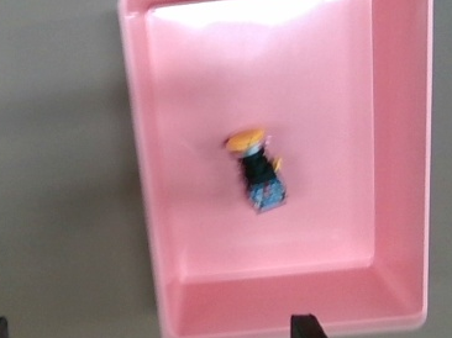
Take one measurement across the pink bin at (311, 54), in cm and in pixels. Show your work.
Physical size ≈ 24.0 cm
Edge pixels: (141, 171), (428, 138)
Size in pixels = √((428 − 141)² + (171 − 138)²) = 289 px
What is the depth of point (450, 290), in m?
0.528
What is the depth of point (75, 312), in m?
0.545
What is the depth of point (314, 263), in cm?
52.3
